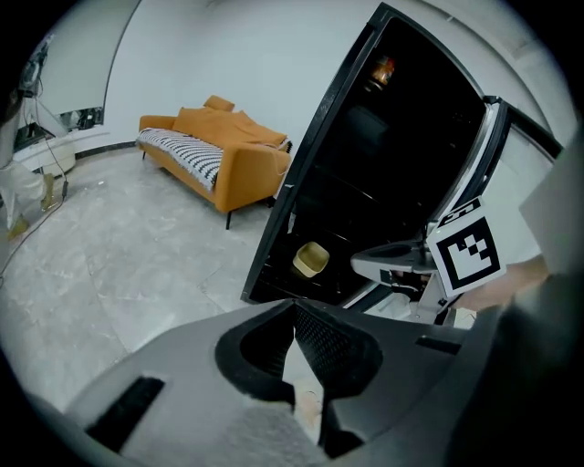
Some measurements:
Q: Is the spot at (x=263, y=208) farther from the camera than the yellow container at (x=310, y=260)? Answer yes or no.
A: Yes.
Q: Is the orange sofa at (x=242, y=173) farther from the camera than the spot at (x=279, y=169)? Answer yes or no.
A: No.
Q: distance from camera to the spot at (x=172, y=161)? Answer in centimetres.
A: Around 71.8 centimetres.
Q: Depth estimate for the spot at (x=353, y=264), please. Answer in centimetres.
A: Around 19.2 centimetres.
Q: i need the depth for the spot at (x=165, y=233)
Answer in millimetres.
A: Around 615 millimetres.
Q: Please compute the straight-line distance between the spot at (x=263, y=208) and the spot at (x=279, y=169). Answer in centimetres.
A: Around 39.1 centimetres.
